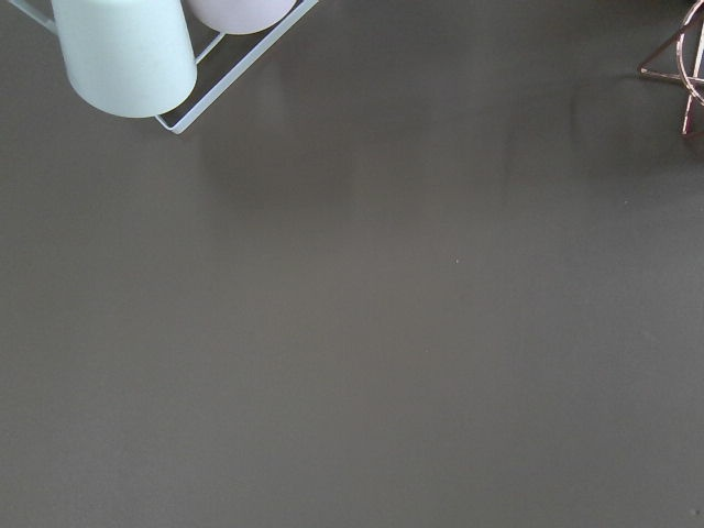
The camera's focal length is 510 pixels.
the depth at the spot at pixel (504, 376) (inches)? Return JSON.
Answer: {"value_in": 15.2}
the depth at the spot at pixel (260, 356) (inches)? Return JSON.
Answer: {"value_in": 15.7}
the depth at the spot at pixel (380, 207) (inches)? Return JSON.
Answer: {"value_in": 15.5}
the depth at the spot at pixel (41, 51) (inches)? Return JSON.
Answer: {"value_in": 16.1}
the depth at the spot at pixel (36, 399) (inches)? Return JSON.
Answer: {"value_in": 16.2}
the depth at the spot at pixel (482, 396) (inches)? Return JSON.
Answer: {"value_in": 15.3}
